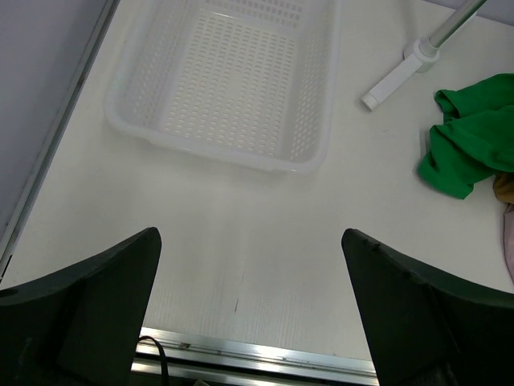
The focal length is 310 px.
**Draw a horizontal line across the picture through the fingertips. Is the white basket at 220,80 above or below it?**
above

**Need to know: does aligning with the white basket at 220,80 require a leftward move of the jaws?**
yes

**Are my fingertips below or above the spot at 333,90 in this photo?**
below

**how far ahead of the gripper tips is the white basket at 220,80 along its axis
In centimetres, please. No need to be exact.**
39 cm

